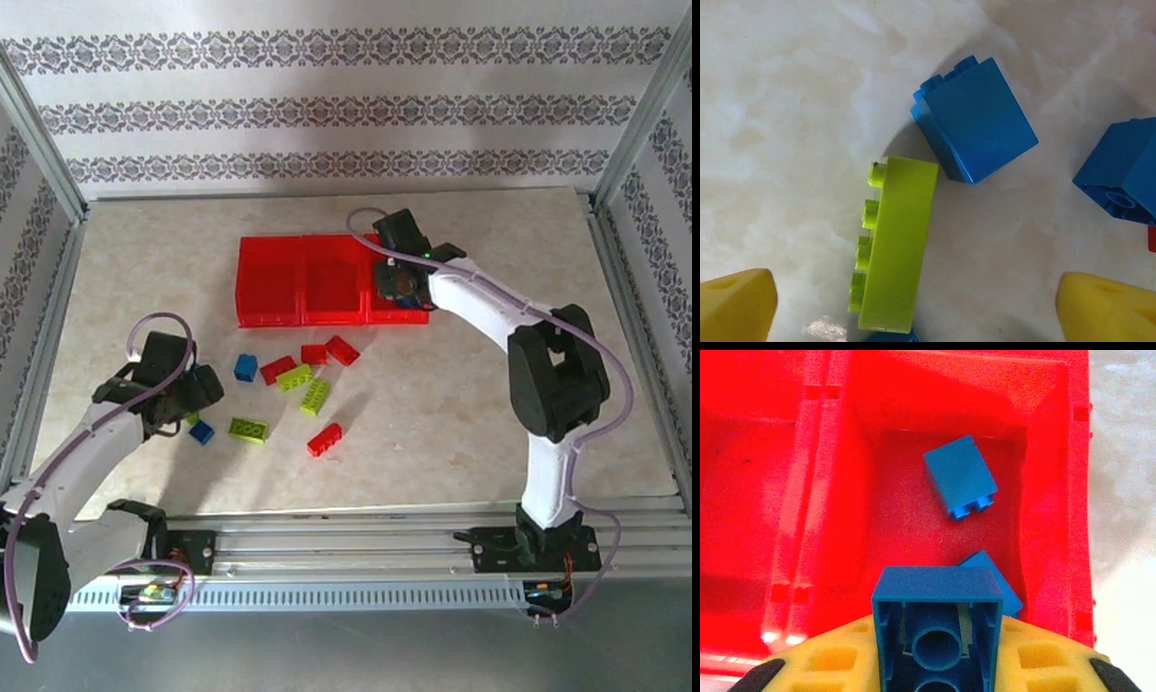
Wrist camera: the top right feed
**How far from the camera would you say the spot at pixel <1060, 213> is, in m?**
0.166 m

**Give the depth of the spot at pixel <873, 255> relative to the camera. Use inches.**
4.5 in

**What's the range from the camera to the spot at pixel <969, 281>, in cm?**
15.6 cm

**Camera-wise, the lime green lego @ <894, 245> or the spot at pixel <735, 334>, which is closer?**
the spot at pixel <735, 334>

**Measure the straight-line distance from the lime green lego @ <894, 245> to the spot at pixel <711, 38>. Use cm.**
11.5 cm

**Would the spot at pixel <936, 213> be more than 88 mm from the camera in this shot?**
yes

